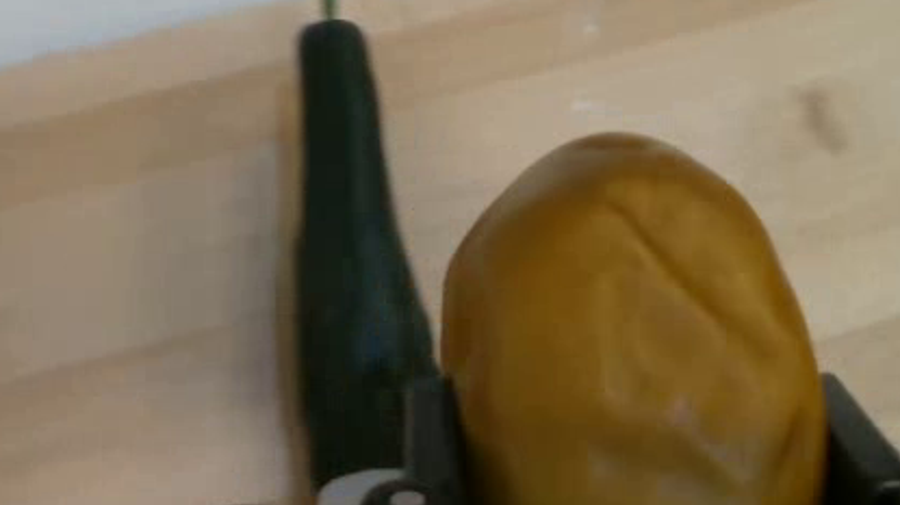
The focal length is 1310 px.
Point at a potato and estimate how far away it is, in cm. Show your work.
Location: (634, 382)
Opposite edges: (472, 454), (813, 353)
Size in pixels = sqrt((813 - 472)^2 + (454 - 353)^2) = 356 px
True size ≈ 4.4 cm
Distance = focal length * true size / size in pixels = 1310 * 4.4 / 356 = 16.2 cm
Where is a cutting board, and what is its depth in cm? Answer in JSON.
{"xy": [122, 330], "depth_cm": 34.1}
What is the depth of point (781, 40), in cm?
38.1
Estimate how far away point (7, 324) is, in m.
0.342
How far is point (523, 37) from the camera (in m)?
0.380
